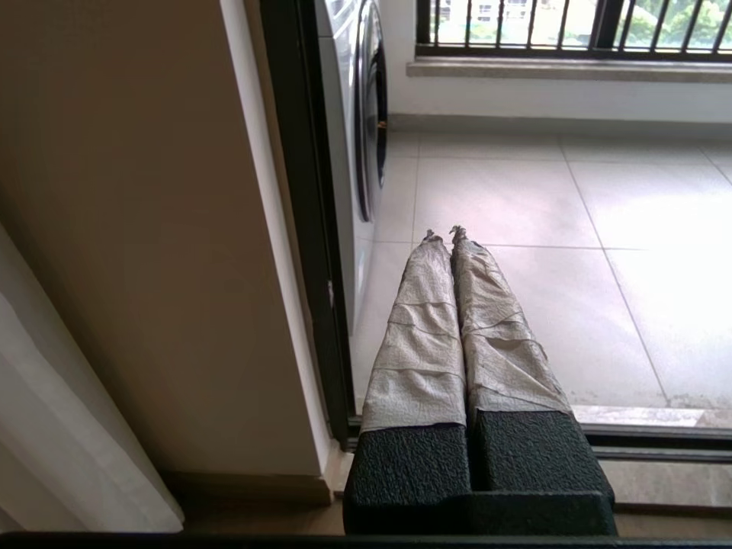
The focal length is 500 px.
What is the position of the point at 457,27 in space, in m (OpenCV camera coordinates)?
(0.454, -1.216, 2.409)

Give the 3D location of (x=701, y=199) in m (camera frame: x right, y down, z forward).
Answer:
(1.380, -0.309, 1.922)

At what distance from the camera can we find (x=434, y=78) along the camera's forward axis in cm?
239.4

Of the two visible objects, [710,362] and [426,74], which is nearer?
[710,362]

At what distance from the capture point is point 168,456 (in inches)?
39.26

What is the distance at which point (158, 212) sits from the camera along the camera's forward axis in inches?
23.18

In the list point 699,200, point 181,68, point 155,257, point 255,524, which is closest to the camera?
point 181,68

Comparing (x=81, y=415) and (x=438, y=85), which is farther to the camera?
(x=438, y=85)

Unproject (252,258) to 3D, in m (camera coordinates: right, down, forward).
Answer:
(-0.137, -0.019, 0.618)

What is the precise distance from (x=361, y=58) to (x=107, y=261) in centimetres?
69.6

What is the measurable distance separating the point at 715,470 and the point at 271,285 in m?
1.022

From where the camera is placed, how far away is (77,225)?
620 millimetres

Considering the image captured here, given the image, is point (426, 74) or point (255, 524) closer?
point (255, 524)

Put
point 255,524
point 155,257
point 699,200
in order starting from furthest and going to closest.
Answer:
point 699,200
point 255,524
point 155,257

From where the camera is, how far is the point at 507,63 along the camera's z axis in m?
2.349

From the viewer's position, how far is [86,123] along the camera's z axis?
0.524 meters

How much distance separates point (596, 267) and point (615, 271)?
62 millimetres

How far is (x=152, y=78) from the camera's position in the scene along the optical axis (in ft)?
1.574

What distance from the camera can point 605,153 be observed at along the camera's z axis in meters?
2.284

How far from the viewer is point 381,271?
1.685m

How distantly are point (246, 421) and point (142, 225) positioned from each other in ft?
1.374

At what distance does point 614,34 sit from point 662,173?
2.533 ft

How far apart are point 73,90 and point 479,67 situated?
2.167 m
